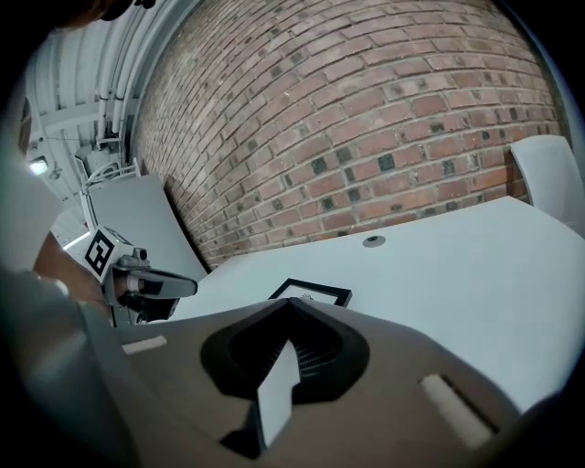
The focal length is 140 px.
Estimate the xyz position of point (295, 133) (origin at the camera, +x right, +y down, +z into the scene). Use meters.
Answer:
(0.012, -0.296, 0.364)

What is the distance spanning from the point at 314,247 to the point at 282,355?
32.7 centimetres

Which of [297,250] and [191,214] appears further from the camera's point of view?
[191,214]

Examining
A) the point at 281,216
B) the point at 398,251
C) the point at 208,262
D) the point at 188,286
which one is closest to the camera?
the point at 188,286

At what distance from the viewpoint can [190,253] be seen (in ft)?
2.763

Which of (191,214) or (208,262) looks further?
(208,262)

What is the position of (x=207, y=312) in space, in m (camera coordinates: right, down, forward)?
(-0.247, 0.233, 0.331)

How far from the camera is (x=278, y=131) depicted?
1.242 feet

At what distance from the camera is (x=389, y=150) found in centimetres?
28.4

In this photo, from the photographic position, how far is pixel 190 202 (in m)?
0.747

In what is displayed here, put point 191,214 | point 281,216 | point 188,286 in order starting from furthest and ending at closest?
point 191,214 → point 281,216 → point 188,286

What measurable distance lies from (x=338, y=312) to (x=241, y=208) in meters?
0.584

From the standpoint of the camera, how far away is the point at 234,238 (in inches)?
27.29

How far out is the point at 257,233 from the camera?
60.6cm

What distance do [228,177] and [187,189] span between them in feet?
1.316

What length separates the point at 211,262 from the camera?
0.953 m

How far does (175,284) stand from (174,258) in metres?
0.862

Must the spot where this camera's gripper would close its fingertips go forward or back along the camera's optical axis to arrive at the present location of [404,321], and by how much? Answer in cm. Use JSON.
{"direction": "forward", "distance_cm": 2.1}

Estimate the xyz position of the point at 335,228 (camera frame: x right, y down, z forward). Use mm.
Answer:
(143, -11, 446)

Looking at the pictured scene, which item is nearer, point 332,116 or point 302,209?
point 332,116

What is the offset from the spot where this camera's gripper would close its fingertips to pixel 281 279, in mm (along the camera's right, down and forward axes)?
(-22, 72, 248)

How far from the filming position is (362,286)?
0.217 m

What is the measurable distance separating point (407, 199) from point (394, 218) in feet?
0.210

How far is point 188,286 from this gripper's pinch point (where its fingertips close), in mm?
163

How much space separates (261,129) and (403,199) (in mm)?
491

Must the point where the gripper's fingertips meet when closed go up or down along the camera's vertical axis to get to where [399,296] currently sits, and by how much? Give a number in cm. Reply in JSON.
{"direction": "down", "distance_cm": 4.2}

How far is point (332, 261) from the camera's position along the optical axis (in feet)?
1.074
